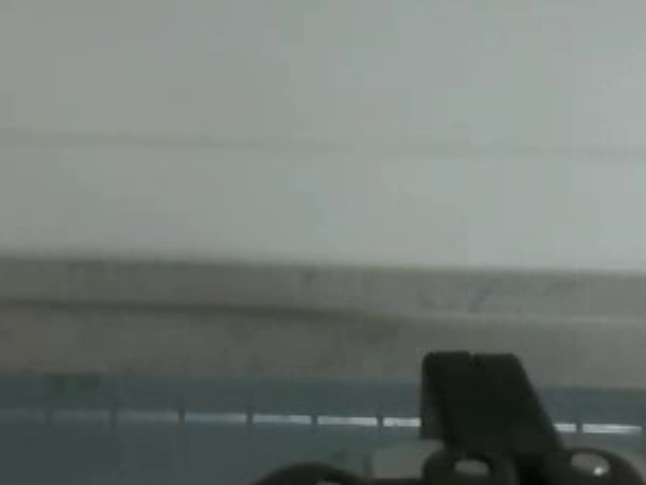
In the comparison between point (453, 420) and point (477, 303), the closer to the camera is point (453, 420).
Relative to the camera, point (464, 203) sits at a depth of 22 cm.
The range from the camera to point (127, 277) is 21 cm.
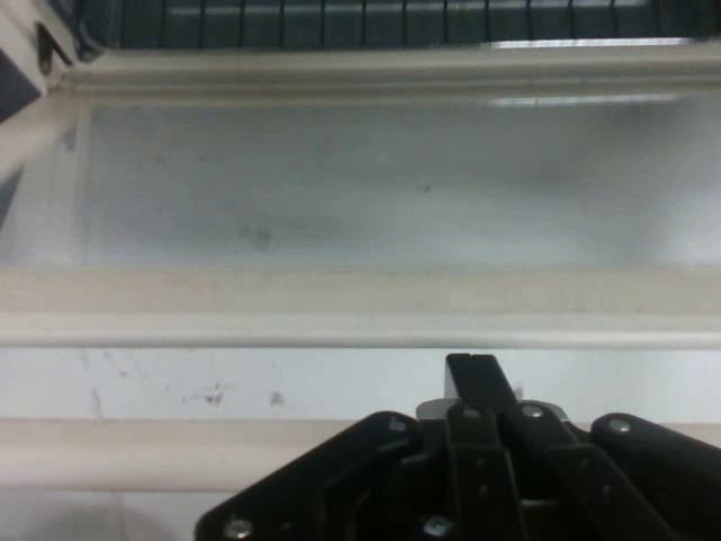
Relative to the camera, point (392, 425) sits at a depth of 13 cm.
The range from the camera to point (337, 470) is 12 cm.
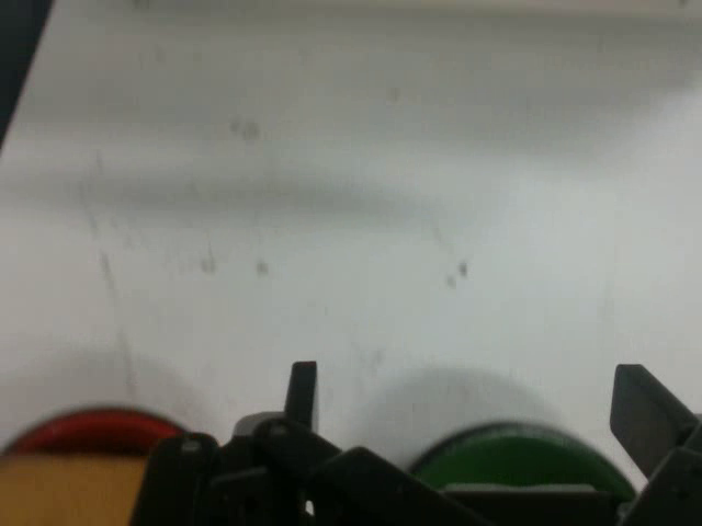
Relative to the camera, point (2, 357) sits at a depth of 39 cm.
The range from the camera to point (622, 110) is 44 cm.
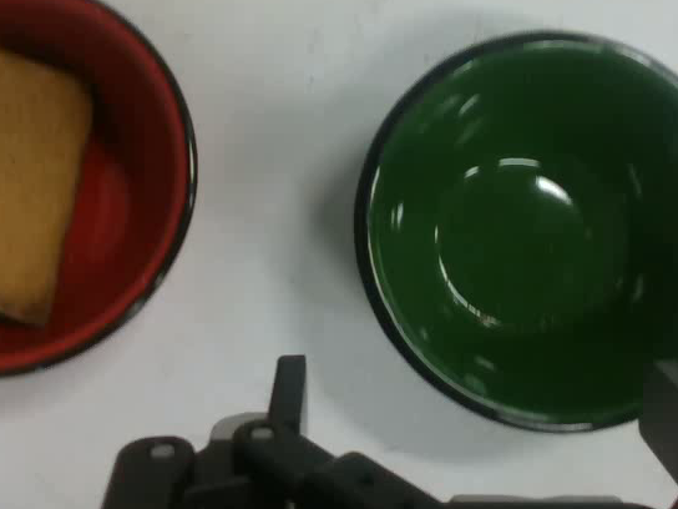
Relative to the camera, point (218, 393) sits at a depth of 32 cm.
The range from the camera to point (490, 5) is 33 cm.
